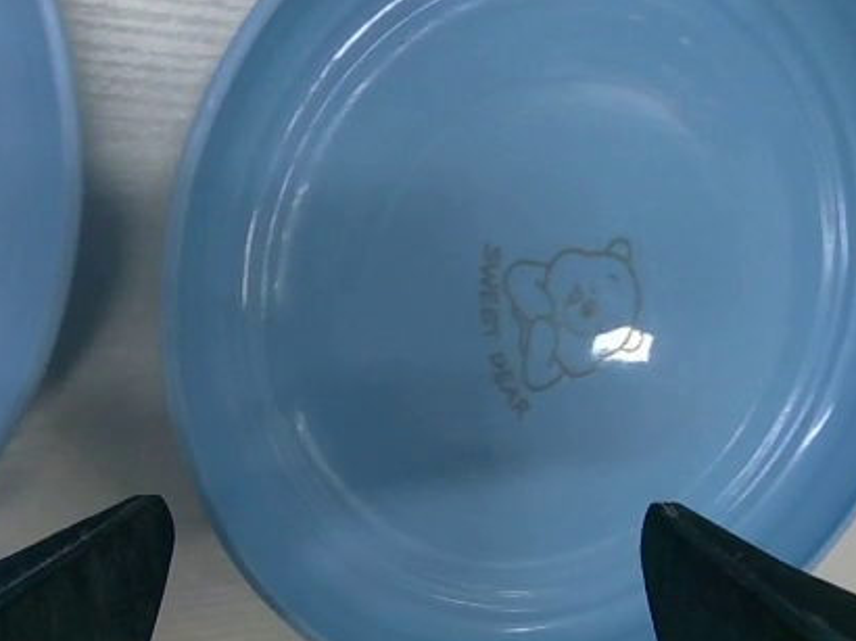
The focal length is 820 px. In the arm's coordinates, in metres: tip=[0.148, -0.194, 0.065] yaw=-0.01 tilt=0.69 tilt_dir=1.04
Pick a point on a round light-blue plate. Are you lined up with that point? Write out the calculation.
Round light-blue plate: at (560, 224)
Where the gripper would land if lowered straight down: (335, 441)
Error right in the image ≈ 0.057 m
Error up in the image ≈ 0.049 m
Image right, in the arm's axes = (cos(yaw), sin(yaw)) = (cos(-0.01), sin(-0.01)) = (1.000, -0.010)
Image up, in the arm's axes = (-sin(yaw), cos(yaw)) = (0.010, 1.000)
Move = error right × image right + error up × image up = 0.057 × (1.000, -0.010) + 0.049 × (0.010, 1.000) = (0.057, 0.048) m
New position = tip + move = (0.148, -0.194) + (0.057, 0.048) = (0.205, -0.146) m
Distance to move = √(0.057² + 0.048²) = 0.075 m
Lined up (within 0.02 m)? 0.075 ≥ 0.02, so no
